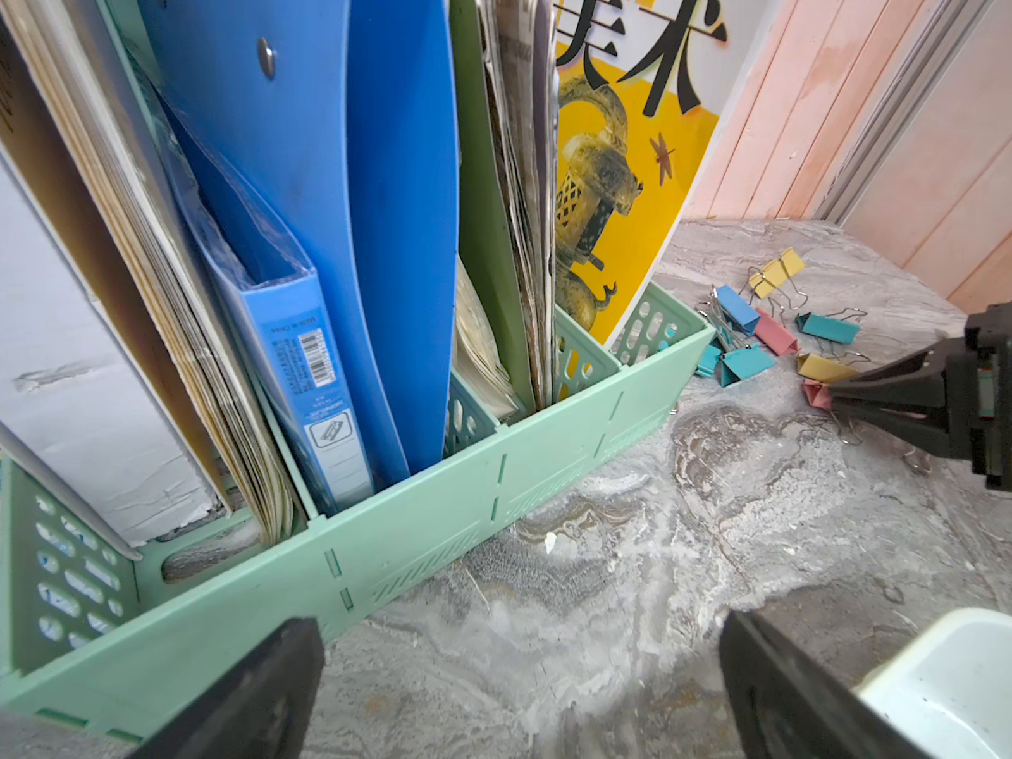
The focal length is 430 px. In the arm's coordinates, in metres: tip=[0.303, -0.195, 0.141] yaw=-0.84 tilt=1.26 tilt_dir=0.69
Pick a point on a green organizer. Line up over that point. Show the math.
Green organizer: pixel (116, 644)
Where the gripper would land: (479, 735)
Offset right in the image ~ -0.109 m
Offset up in the image ~ 0.005 m
Image right, in the arm's axes = (cos(yaw), sin(yaw)) = (cos(-0.84), sin(-0.84)) = (0.667, -0.745)
Image up, in the arm's axes = (-sin(yaw), cos(yaw)) = (0.745, 0.667)
Move = offset right * image right + offset up * image up = -0.109 * (0.667, -0.745) + 0.005 * (0.745, 0.667) = (-0.069, 0.085) m
Target = tip + move = (0.303, -0.195) + (-0.069, 0.085) = (0.234, -0.110) m
Distance to move = sqrt((-0.069)**2 + 0.085**2) = 0.109 m
Lined up before moving (within 0.02 m)? 0.109 >= 0.02, so no
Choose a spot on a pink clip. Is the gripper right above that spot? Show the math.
Pink clip: pixel (773, 336)
Where the gripper would land: (479, 735)
Offset right in the image ~ 0.261 m
Offset up in the image ~ 0.290 m
Image right, in the arm's axes = (cos(yaw), sin(yaw)) = (cos(-0.84), sin(-0.84)) = (0.667, -0.745)
Image up, in the arm's axes = (-sin(yaw), cos(yaw)) = (0.745, 0.667)
Move = offset right * image right + offset up * image up = 0.261 * (0.667, -0.745) + 0.290 * (0.745, 0.667) = (0.390, -0.001) m
Target = tip + move = (0.303, -0.195) + (0.390, -0.001) = (0.693, -0.196) m
Distance to move = sqrt(0.390**2 + (-0.001)**2) = 0.390 m
Lined up (within 0.02 m)? 0.390 >= 0.02, so no
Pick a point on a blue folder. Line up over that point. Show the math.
Blue folder: pixel (272, 122)
Where the gripper would land: (479, 735)
Offset right in the image ~ -0.075 m
Offset up in the image ~ 0.094 m
Image right, in the arm's axes = (cos(yaw), sin(yaw)) = (cos(-0.84), sin(-0.84)) = (0.667, -0.745)
Image up, in the arm's axes = (-sin(yaw), cos(yaw)) = (0.745, 0.667)
Move = offset right * image right + offset up * image up = -0.075 * (0.667, -0.745) + 0.094 * (0.745, 0.667) = (0.020, 0.119) m
Target = tip + move = (0.303, -0.195) + (0.020, 0.119) = (0.323, -0.076) m
Distance to move = sqrt(0.020**2 + 0.119**2) = 0.121 m
Lined up before moving (within 0.02 m)? 0.121 >= 0.02, so no
